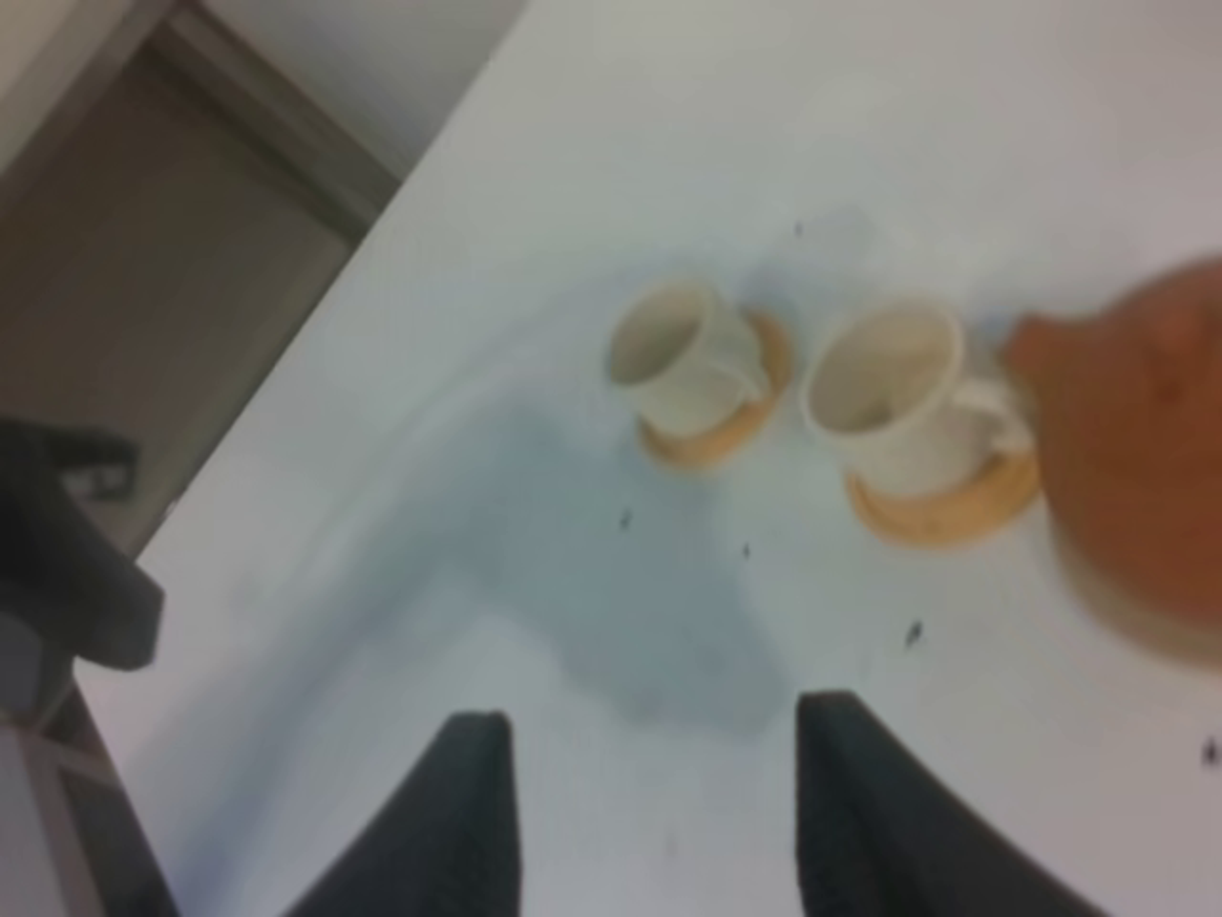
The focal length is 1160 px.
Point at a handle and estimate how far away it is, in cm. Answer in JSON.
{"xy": [986, 396], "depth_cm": 33.5}
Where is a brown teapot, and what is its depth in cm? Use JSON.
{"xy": [1127, 381], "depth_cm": 26.9}
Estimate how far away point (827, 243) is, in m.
0.442
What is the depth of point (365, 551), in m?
0.553
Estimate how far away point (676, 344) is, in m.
0.436
